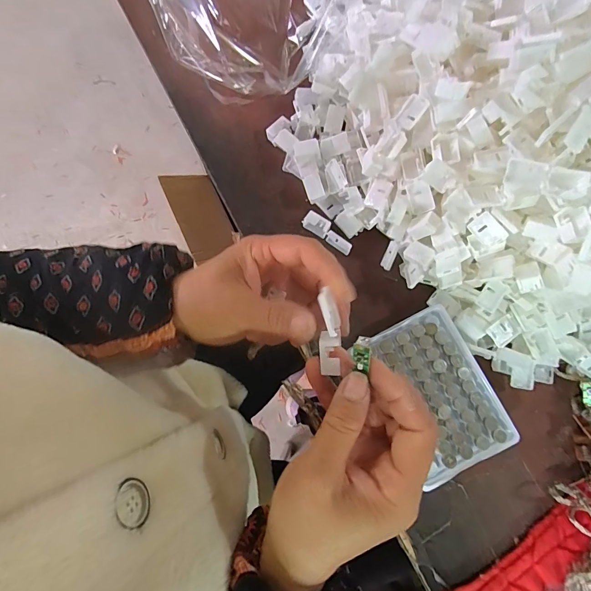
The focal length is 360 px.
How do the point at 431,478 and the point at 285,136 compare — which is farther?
the point at 285,136

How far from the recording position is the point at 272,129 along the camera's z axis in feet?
1.248

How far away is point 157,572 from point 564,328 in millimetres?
346

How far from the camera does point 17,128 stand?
1.223 m

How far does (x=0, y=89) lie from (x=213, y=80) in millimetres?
1358

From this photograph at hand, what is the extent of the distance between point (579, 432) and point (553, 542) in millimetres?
97

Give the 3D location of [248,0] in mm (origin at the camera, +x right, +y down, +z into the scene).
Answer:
(-56, -351, 431)

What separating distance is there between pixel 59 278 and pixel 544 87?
0.383m

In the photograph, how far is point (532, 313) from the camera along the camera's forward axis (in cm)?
31.7

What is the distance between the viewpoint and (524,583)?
0.998ft

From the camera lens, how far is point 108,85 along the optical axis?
4.086 ft

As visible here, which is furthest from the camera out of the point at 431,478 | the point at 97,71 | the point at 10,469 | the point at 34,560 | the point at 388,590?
the point at 97,71

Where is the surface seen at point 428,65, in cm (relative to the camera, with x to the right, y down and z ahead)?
(11.1, -19.2, 30.3)

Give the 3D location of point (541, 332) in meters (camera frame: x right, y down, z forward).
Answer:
(0.215, 0.032, 0.317)

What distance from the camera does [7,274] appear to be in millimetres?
284

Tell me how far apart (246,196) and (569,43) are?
28.7 cm

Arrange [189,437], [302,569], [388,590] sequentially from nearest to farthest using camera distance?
[302,569] < [189,437] < [388,590]

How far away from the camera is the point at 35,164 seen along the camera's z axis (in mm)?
1177

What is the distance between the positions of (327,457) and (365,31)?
1.233ft

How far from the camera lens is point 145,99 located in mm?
1214

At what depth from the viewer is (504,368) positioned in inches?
13.25

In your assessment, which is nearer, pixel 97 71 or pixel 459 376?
pixel 459 376

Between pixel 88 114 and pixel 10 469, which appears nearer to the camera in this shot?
pixel 10 469
